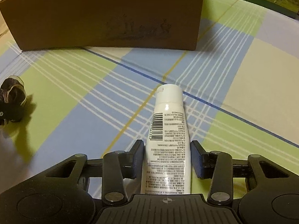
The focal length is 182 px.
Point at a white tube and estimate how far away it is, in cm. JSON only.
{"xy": [167, 140], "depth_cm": 13.3}
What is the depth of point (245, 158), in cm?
16.3
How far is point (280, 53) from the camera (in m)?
0.258
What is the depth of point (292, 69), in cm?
23.7
